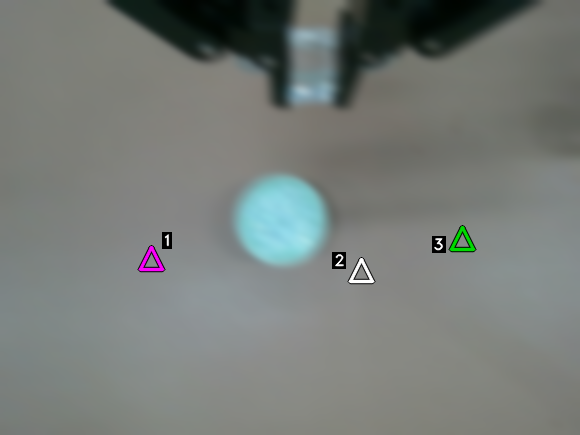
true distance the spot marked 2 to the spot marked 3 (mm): 176
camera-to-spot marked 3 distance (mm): 577
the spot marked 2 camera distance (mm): 569
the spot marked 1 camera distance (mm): 571
